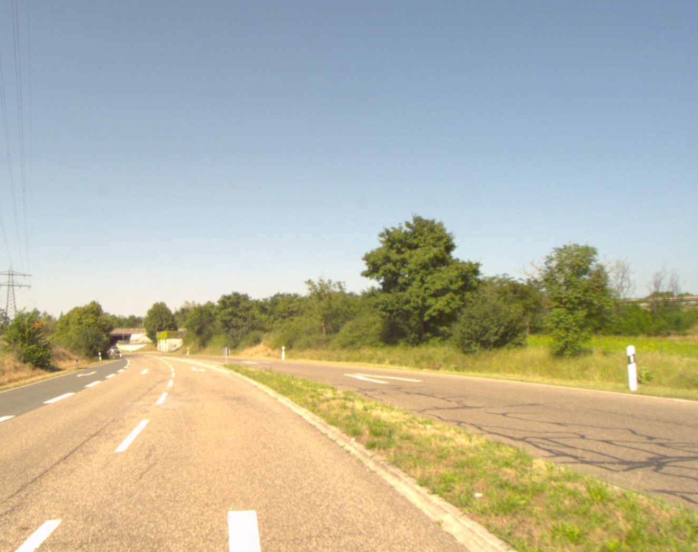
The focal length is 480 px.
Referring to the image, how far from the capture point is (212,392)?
15.8 meters

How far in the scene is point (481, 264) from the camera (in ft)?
107

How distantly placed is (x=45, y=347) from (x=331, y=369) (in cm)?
2202

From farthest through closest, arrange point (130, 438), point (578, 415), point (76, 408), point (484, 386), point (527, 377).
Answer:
1. point (527, 377)
2. point (484, 386)
3. point (76, 408)
4. point (578, 415)
5. point (130, 438)

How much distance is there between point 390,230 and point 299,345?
60.3ft

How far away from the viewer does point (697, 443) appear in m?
8.26

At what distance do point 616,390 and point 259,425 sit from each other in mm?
10872

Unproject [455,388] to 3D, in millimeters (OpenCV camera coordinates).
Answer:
(3319, 3744, 16819)

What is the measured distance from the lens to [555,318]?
70.0 ft

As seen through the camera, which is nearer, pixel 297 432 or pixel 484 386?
pixel 297 432

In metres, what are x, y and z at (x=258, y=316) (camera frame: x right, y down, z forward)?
(-14.48, 6.30, 74.93)

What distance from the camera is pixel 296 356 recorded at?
43.5 meters

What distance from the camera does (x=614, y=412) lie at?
11.5 metres

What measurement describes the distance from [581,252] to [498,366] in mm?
5844

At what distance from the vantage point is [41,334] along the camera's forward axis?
32367mm

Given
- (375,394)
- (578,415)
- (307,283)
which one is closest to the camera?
(578,415)

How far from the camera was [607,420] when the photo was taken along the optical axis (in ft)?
34.3

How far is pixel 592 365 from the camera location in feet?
63.9

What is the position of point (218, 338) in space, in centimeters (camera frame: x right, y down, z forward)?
(-2061, 952, 7286)

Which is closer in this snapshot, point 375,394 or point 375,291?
point 375,394

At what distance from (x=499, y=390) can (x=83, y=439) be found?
12407 mm

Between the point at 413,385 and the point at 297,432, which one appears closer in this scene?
the point at 297,432

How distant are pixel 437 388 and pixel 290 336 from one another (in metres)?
32.5
